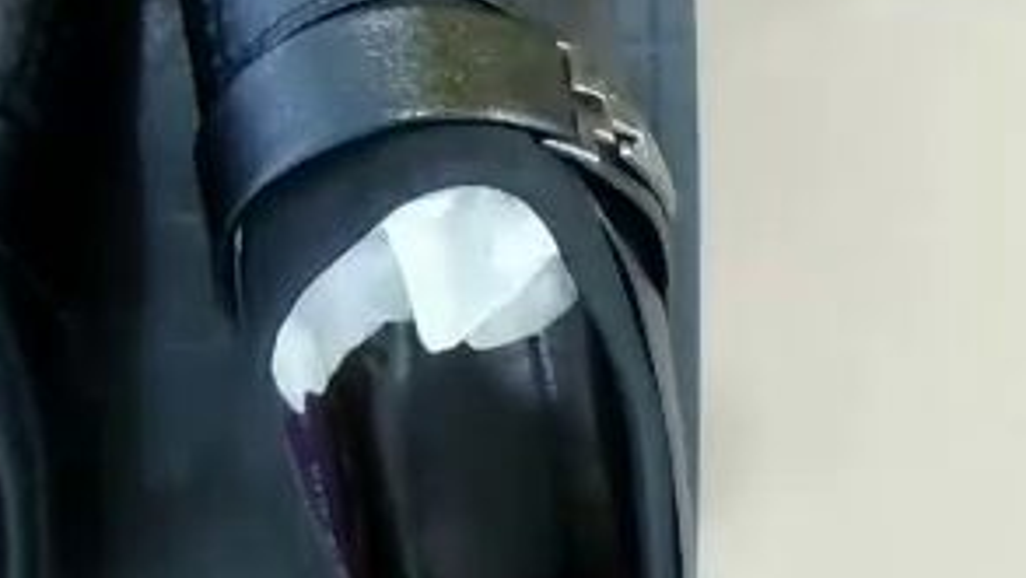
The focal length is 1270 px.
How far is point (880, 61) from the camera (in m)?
0.36
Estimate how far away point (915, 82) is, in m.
0.36
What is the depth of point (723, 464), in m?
0.36
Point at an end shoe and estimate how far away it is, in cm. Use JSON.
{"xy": [407, 131], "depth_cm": 18.1}
